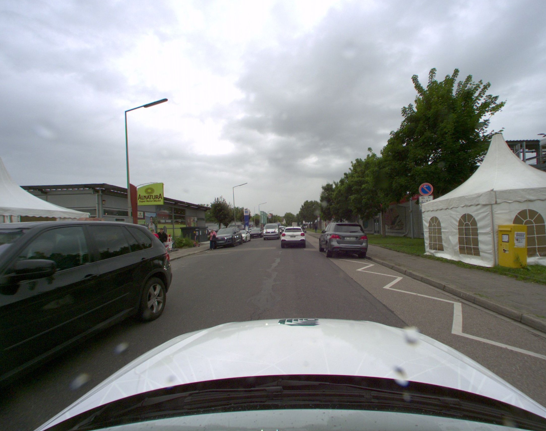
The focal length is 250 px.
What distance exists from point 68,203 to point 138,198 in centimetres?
495

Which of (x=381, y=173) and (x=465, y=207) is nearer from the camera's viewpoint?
(x=465, y=207)

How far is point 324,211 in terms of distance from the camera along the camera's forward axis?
42.0 m

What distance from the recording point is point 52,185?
18.4m

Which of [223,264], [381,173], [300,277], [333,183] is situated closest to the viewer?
[300,277]

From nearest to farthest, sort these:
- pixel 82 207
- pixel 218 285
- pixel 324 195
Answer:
pixel 218 285 < pixel 82 207 < pixel 324 195

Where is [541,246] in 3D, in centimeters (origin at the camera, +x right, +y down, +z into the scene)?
(798, 90, 654)

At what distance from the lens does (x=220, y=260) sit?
12.0 metres

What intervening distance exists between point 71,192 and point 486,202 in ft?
82.5

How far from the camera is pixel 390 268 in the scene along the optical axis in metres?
8.74

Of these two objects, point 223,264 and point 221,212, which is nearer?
point 223,264

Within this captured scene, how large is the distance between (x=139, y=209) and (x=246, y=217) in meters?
38.6

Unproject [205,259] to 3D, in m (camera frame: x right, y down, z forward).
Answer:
(-3.37, 2.25, 12.88)

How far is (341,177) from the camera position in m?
32.9

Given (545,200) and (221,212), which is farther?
(221,212)

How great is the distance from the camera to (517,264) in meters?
6.13

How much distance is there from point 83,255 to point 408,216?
79.6ft

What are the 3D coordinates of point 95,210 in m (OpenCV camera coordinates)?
(-13.58, -0.31, 20.33)

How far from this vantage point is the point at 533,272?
5745 millimetres

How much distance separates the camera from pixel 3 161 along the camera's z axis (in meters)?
14.6

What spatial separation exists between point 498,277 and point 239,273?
7.47 metres

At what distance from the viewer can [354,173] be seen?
2444 centimetres

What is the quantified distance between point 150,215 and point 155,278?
79.1 ft
